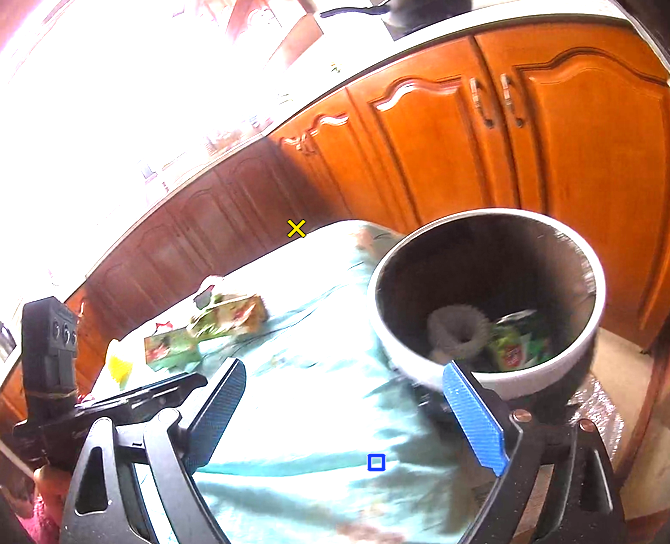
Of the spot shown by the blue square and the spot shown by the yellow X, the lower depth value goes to the spot shown by the blue square.
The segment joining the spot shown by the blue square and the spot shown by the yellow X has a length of 1.60 m.
